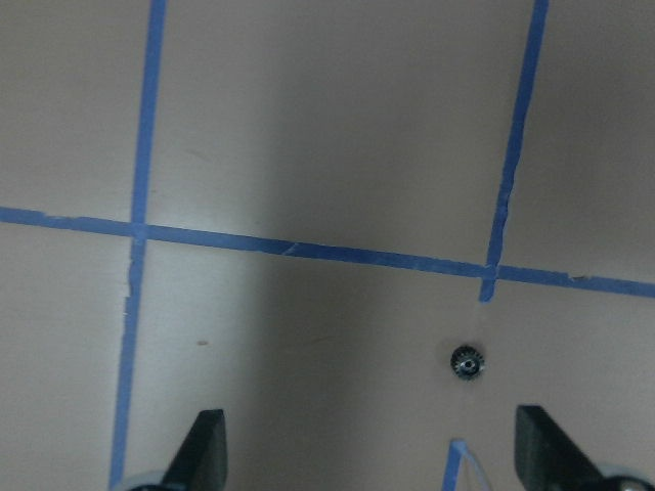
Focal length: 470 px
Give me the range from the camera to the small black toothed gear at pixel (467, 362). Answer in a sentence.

The camera sees the small black toothed gear at pixel (467, 362) at a depth of 334 mm.

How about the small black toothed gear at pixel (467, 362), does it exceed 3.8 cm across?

no

